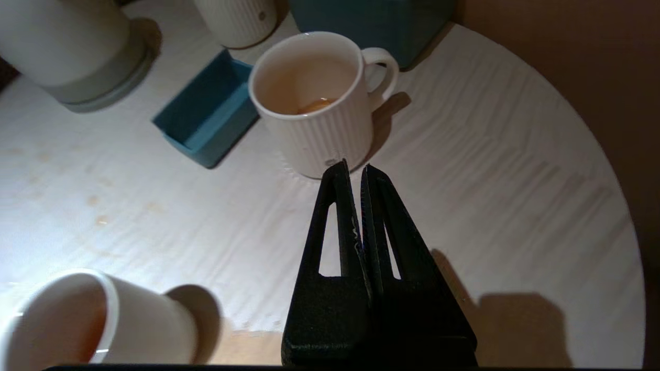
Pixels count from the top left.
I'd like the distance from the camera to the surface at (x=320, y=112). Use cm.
Close to 24.1cm.
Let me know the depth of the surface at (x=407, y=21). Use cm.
Estimated at 31.6cm.
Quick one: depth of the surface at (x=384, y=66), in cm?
Its depth is about 36.8cm.
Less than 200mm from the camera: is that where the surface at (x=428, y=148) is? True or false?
False.
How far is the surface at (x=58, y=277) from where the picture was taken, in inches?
8.2in, roughly.
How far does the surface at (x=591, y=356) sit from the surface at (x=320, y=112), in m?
Straight line: 0.246m.
